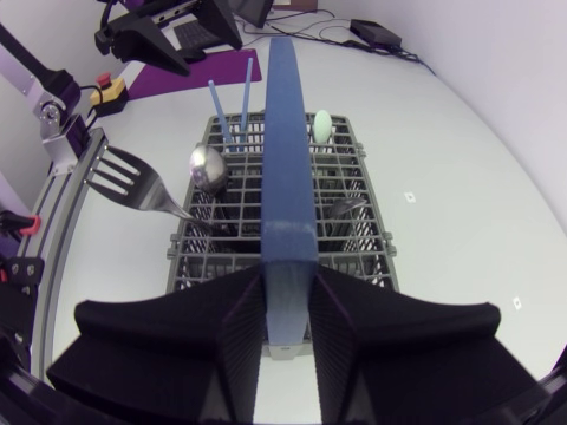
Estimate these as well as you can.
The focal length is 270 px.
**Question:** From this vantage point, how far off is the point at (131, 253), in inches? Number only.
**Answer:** 11.8

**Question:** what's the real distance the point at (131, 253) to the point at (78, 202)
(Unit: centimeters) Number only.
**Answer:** 14.4

